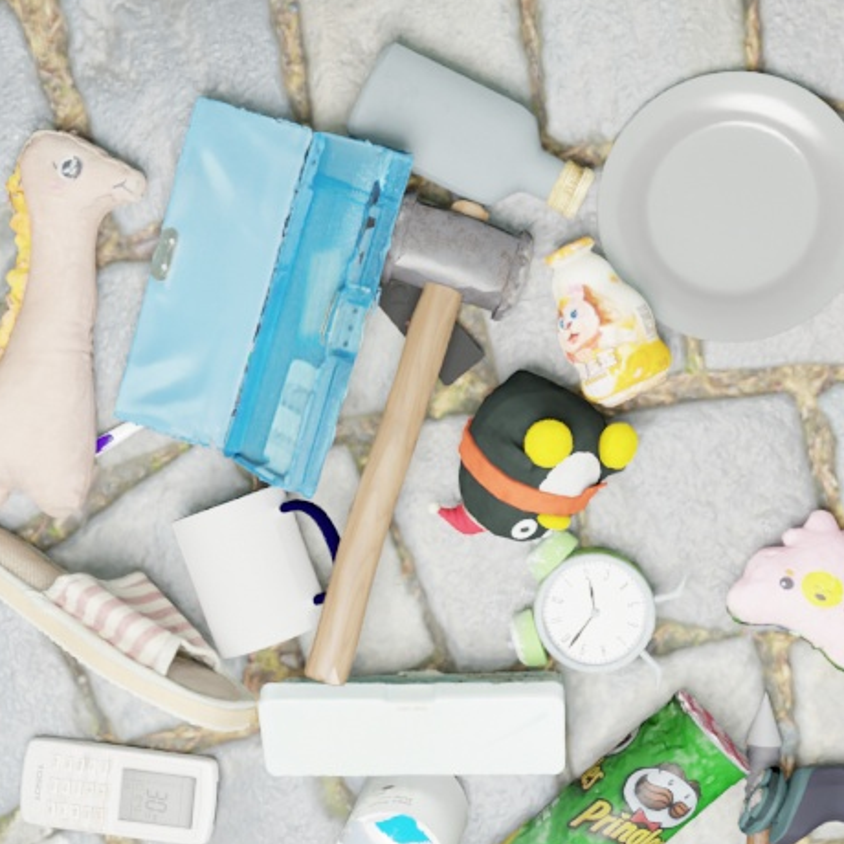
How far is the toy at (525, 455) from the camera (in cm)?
110.3
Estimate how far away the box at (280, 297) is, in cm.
111.5
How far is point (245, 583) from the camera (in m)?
1.08
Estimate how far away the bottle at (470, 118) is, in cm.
111.8
